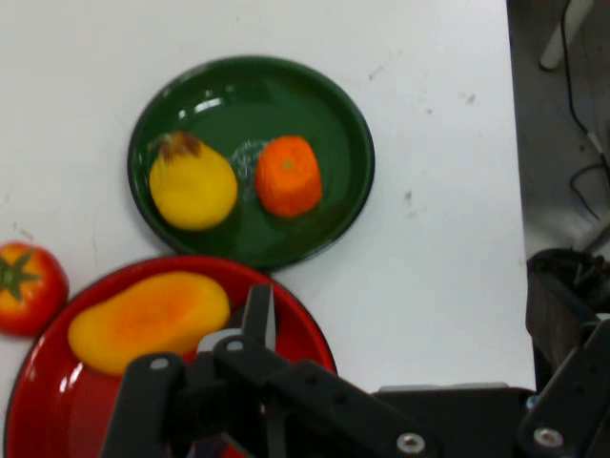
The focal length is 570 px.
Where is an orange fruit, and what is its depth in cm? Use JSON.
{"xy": [287, 176], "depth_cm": 49.5}
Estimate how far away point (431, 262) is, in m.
0.520
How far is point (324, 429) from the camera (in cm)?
10.3
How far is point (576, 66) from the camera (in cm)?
133.9
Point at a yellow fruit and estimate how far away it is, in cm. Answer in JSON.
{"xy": [192, 180], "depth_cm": 46.6}
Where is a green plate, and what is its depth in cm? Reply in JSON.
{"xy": [238, 102], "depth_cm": 57.9}
